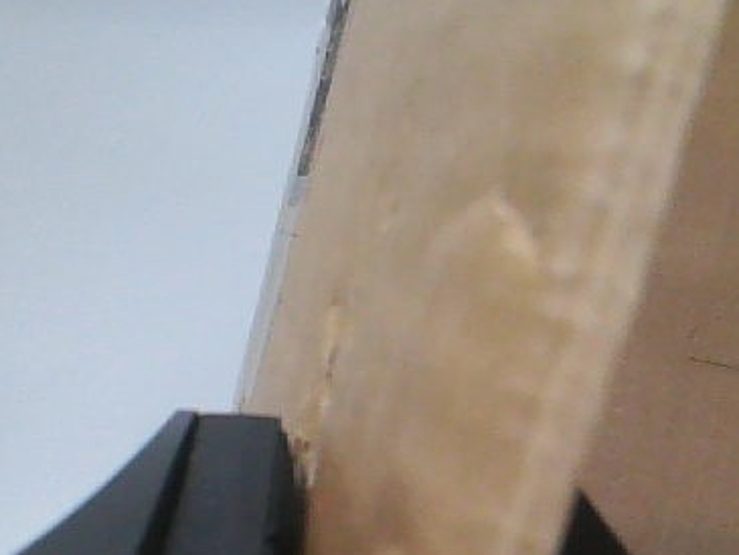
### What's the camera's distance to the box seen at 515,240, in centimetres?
6.6 centimetres

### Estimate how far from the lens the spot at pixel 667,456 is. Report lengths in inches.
13.3 inches

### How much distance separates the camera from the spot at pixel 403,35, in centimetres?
12.0 centimetres

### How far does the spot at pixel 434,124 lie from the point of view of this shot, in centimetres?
9.3 centimetres

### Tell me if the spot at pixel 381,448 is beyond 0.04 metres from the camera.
yep

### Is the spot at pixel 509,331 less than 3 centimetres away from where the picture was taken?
nope

